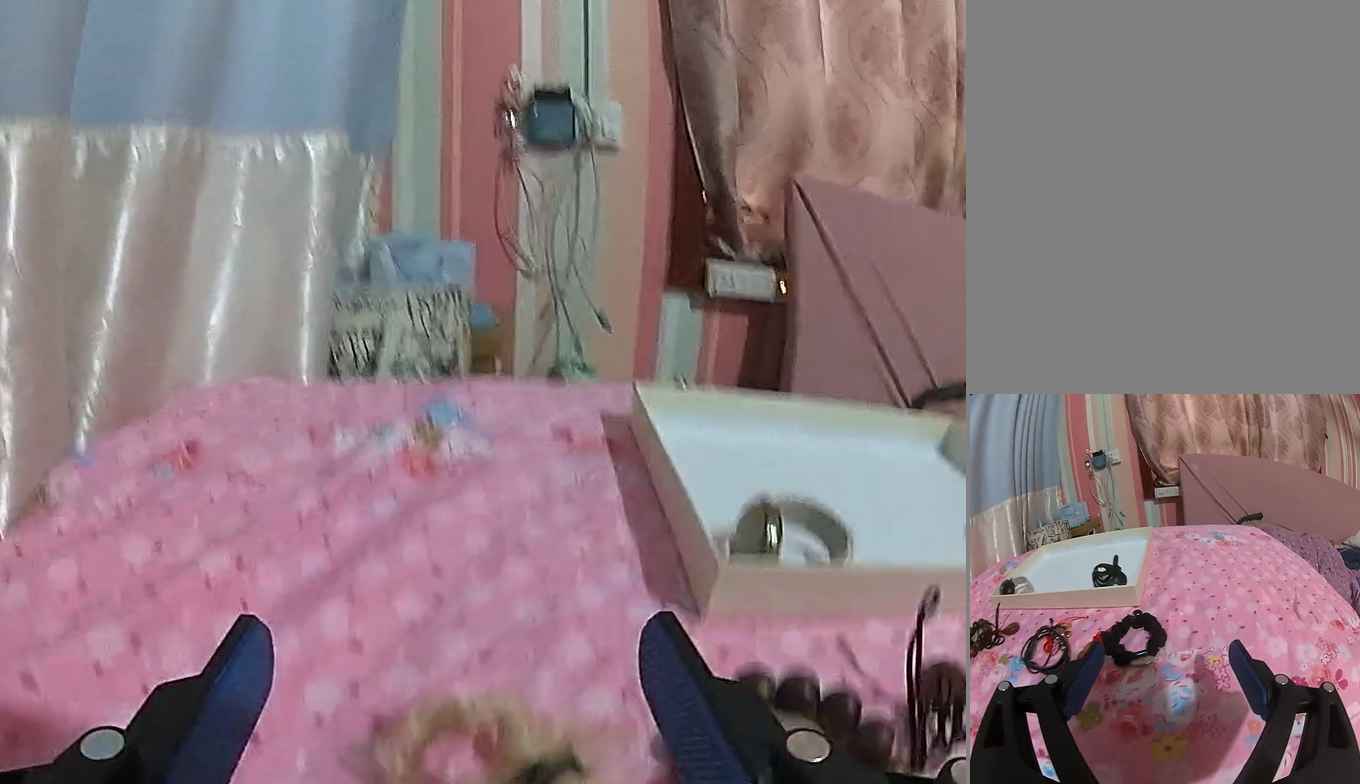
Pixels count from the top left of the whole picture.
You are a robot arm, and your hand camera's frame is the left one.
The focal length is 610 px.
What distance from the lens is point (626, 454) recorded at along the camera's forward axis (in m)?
0.42

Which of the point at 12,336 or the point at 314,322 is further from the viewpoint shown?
the point at 314,322

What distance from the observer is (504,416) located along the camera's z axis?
47.0cm

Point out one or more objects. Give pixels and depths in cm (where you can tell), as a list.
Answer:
- white tray (900, 576): 23.9 cm
- white band (792, 526)

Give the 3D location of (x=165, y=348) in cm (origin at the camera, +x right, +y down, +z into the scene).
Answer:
(-28.3, -4.5, 50.1)

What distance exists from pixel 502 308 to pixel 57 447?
36.30 inches

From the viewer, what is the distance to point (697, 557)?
0.885ft

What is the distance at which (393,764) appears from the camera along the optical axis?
0.17m

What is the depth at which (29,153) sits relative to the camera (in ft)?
0.83

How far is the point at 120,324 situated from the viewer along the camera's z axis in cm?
42.5

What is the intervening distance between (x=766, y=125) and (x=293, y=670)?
1.21 metres

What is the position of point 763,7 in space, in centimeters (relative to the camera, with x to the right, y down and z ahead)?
(53.9, -76.2, 92.9)

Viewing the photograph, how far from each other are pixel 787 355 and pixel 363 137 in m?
0.89

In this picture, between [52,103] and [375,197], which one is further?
[375,197]

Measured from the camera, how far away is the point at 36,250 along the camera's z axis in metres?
0.28

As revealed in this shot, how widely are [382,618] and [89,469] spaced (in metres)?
0.24

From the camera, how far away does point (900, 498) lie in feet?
1.21

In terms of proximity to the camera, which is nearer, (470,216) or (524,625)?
(524,625)
